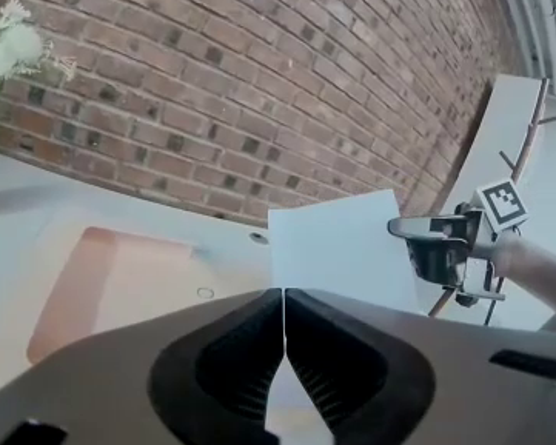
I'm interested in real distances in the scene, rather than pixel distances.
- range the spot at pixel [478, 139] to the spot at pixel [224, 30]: 136.7 centimetres
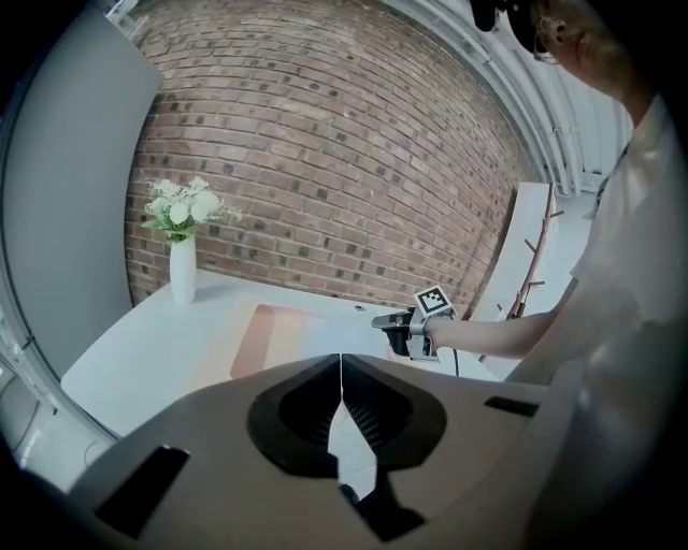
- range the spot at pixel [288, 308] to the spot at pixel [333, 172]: 52.6 centimetres
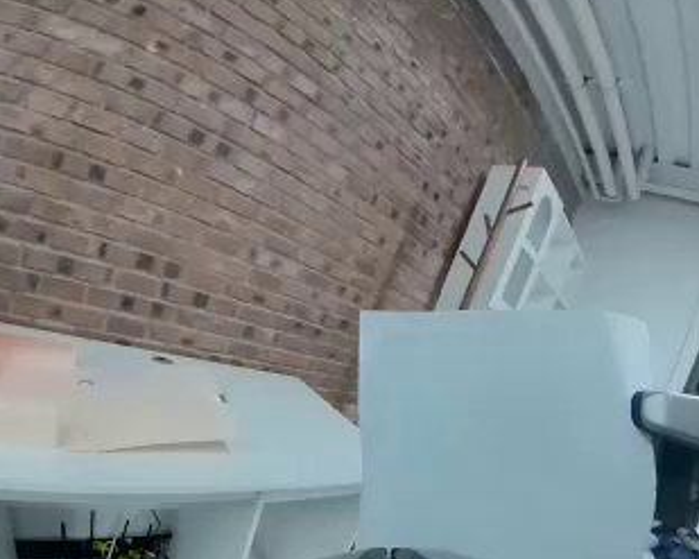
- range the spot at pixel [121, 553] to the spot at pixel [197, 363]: 67.4 centimetres
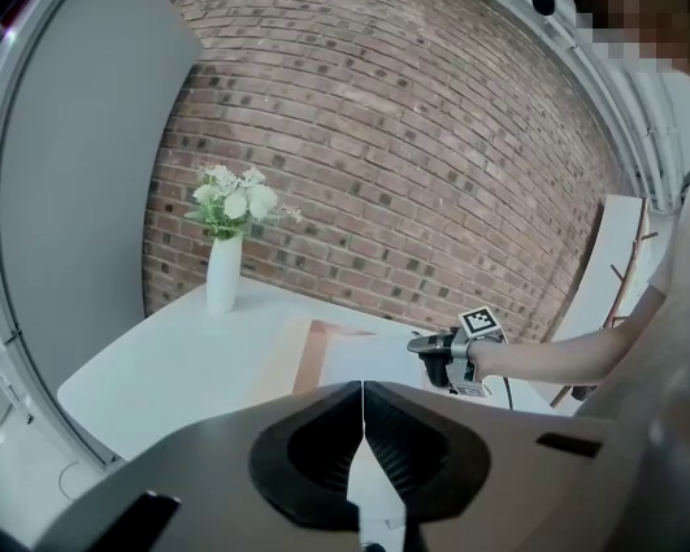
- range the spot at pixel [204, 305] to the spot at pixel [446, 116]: 97.4 centimetres
